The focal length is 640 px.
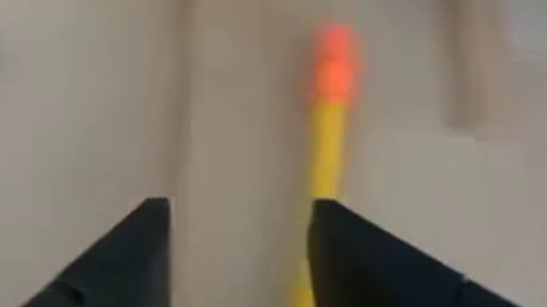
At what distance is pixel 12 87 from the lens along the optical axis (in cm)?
15.1

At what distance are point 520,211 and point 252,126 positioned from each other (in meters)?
0.072

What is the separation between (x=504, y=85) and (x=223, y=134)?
83mm

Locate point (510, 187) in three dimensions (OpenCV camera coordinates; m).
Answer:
(0.061, 0.009, 0.177)

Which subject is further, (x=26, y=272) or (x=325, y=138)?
(x=325, y=138)

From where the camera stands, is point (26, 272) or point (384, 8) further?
point (384, 8)

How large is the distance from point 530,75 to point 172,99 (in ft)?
0.339

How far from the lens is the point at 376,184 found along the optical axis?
16.8 centimetres

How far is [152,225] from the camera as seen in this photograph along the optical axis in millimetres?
91

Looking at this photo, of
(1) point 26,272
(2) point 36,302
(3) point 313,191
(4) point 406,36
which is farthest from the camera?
(4) point 406,36

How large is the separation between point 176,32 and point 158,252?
0.096 meters

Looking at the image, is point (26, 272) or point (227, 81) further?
point (227, 81)

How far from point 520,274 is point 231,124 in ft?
0.264

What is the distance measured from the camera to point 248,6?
17.6cm

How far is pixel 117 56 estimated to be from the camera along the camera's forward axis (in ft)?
0.529

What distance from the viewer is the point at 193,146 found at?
0.158 m

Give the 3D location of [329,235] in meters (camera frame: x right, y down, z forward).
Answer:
(0.008, 0.012, 0.098)

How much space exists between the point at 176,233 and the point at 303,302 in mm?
33

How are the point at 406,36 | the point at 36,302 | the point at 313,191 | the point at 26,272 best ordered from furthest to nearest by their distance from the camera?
the point at 406,36, the point at 313,191, the point at 26,272, the point at 36,302

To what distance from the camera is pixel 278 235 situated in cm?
15.6

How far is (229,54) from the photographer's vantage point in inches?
6.67

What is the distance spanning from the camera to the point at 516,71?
0.628ft

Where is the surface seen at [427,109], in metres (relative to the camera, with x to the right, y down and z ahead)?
(0.041, -0.012, 0.179)
